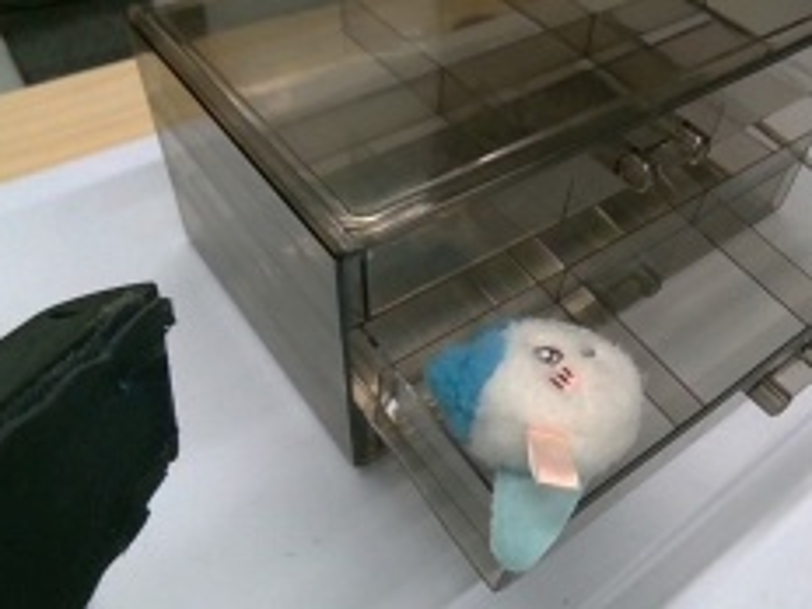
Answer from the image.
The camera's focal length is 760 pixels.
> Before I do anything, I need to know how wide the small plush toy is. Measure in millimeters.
Around 46 mm
